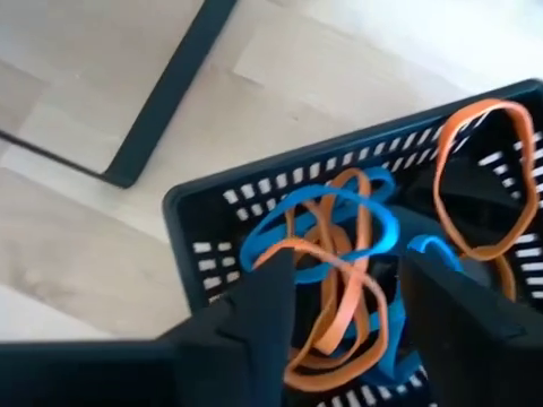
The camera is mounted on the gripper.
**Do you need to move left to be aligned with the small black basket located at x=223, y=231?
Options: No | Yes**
Yes

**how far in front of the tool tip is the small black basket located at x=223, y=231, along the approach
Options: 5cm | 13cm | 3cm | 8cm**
5cm

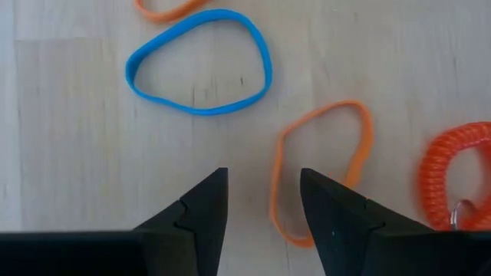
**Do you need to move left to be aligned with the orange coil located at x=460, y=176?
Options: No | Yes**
No

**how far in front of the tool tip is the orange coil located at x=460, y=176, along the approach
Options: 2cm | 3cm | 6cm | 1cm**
1cm

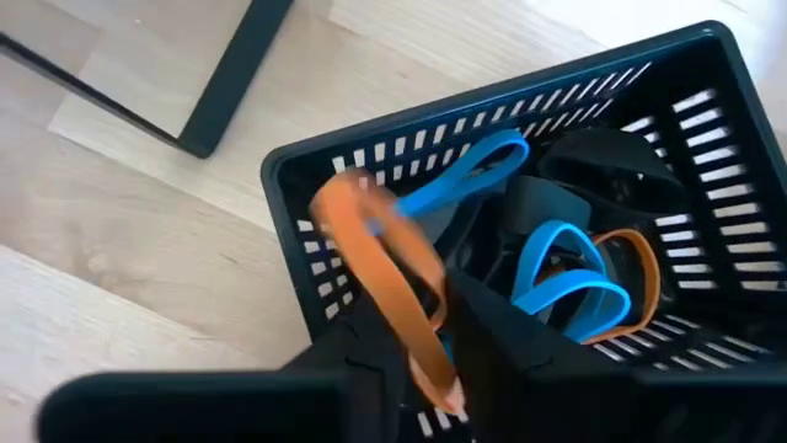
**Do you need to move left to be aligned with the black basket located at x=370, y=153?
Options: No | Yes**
Yes

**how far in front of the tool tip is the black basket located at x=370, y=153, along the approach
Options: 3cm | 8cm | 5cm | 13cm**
3cm

